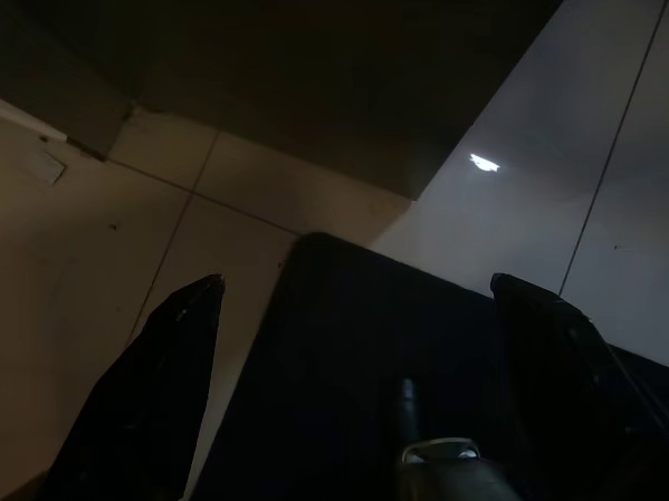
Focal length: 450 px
The distance from the camera to the spot at pixel 433,246 is 0.706 metres.
The camera sees the spot at pixel 114,104 at a depth of 0.707 metres.
The camera is separated from the spot at pixel 168,209 by 0.741 metres.
The spot at pixel 292,316 appears at a camera distance of 0.708 metres.
Looking at the spot at pixel 50,129 and the spot at pixel 200,321, the one further back is the spot at pixel 50,129.
From where the picture was taken, the spot at pixel 263,215 is about 0.728 metres away.
In the real scene, the spot at pixel 50,129 and the spot at pixel 433,246 are separated by 0.598 metres, point to point.
